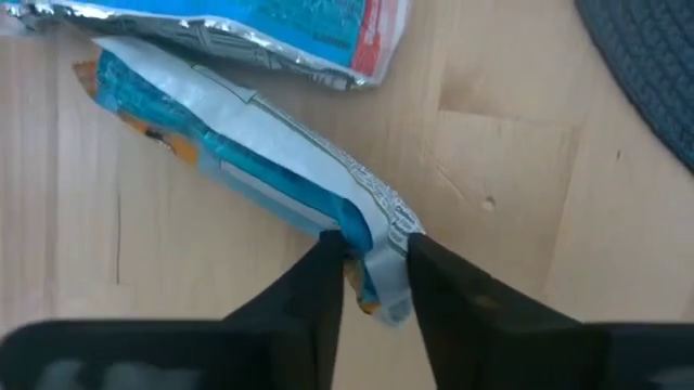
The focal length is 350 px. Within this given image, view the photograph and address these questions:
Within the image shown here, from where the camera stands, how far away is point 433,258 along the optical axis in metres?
0.09

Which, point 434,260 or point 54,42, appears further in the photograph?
point 54,42

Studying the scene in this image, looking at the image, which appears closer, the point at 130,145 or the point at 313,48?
the point at 313,48

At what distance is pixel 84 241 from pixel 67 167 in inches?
1.19

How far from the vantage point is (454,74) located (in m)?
0.12

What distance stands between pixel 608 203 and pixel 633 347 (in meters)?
0.11

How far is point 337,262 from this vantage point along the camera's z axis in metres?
0.08

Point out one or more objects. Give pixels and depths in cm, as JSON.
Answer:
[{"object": "blue bar", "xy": [244, 173], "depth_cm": 10.1}]

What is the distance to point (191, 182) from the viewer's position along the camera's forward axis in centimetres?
13.3

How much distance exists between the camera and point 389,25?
0.360 ft

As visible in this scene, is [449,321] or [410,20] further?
[410,20]

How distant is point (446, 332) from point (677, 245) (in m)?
0.10

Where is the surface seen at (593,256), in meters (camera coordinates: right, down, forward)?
(0.087, 0.022, 0.122)

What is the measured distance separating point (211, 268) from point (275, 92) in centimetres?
7.2

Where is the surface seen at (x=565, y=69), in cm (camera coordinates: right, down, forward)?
(7.3, -4.2, 11.5)

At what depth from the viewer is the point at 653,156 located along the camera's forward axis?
0.380ft

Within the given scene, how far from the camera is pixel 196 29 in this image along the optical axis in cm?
9.8

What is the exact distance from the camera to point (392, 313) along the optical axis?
0.11 metres
